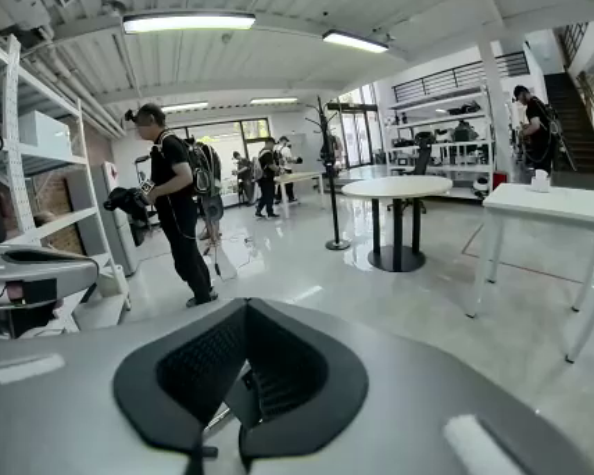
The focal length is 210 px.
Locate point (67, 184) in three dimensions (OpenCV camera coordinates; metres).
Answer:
(-2.684, -0.527, 1.503)

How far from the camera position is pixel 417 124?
3131 millimetres

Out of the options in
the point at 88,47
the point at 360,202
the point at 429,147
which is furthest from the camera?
the point at 360,202

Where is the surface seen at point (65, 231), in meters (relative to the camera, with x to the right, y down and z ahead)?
(-2.532, 0.053, 1.480)

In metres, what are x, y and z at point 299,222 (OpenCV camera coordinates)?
(0.038, -0.240, 3.521)

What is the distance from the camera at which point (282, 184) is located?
3.442 m

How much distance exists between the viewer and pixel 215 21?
1109mm

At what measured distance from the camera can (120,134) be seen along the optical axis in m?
3.309

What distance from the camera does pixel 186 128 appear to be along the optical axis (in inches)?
162.98

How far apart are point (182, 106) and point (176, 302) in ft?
11.012

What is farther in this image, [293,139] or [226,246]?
[293,139]

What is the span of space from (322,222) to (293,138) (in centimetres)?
276.7

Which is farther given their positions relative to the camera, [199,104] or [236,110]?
[236,110]

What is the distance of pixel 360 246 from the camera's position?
240.8cm

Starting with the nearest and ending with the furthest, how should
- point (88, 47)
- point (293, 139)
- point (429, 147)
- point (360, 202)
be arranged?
point (88, 47), point (429, 147), point (360, 202), point (293, 139)

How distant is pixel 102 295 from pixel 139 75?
3.076 m

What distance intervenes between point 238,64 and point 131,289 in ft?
11.686

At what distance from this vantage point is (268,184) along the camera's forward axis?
12.491ft

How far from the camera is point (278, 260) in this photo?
235.2 centimetres

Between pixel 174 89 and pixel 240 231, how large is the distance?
2758mm

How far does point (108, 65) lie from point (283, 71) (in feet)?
9.556

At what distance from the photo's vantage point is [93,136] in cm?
254.8

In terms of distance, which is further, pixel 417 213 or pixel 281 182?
pixel 281 182
